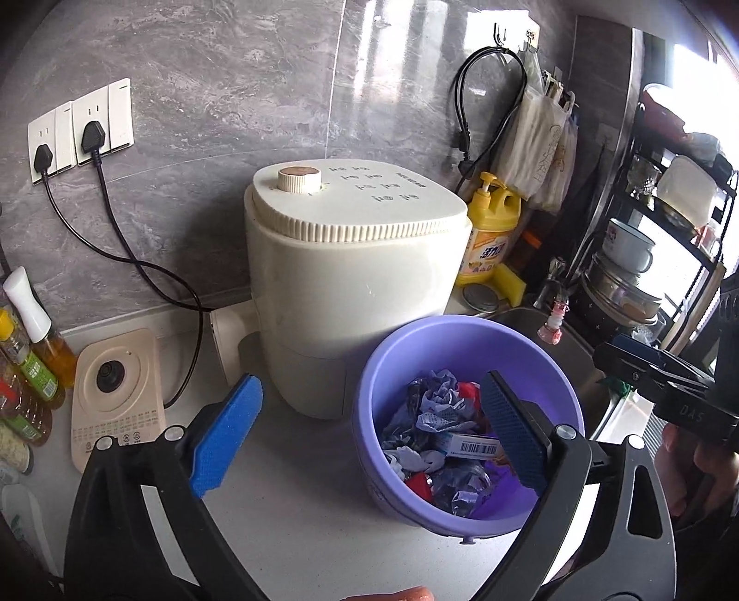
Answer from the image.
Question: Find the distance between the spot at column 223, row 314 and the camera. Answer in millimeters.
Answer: 268 mm

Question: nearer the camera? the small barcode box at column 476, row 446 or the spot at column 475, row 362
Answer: the small barcode box at column 476, row 446

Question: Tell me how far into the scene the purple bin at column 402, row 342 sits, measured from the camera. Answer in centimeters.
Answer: 23.2 cm

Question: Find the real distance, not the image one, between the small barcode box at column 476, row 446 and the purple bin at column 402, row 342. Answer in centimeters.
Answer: 12.3 cm

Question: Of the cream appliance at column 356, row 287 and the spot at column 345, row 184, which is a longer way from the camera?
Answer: the spot at column 345, row 184

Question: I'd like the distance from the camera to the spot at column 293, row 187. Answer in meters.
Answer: 0.211 m

